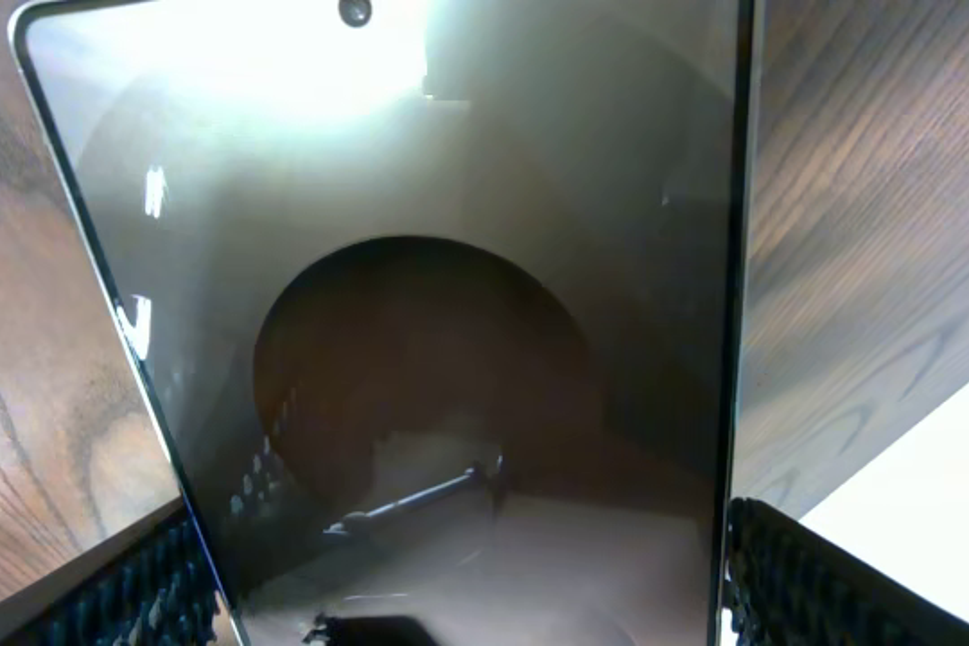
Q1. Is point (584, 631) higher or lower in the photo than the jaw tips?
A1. lower

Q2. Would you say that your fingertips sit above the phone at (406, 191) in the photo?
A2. no

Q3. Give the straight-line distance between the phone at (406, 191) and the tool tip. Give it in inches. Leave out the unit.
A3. 2.2

